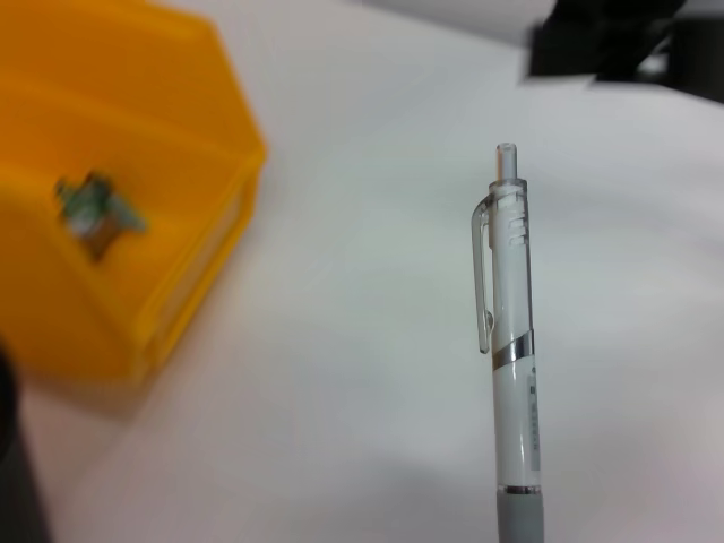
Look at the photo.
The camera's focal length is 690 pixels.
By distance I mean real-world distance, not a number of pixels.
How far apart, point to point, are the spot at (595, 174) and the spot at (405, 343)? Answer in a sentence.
As the crow flies, the spot at (595, 174) to the spot at (405, 343) is 23.9 cm.
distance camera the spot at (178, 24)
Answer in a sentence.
From the lens, the spot at (178, 24) is about 32.4 cm away.
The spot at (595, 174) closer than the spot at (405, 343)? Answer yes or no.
no
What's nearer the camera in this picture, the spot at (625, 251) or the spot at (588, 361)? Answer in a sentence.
In the depth comparison of the spot at (625, 251) and the spot at (588, 361), the closer one is the spot at (588, 361).
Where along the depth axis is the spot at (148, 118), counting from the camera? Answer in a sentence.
In this image, the depth of the spot at (148, 118) is roughly 35.9 cm.
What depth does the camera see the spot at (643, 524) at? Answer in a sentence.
The camera sees the spot at (643, 524) at a depth of 32.4 cm.
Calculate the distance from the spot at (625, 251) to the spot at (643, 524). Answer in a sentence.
As the crow flies, the spot at (625, 251) to the spot at (643, 524) is 19.6 cm.
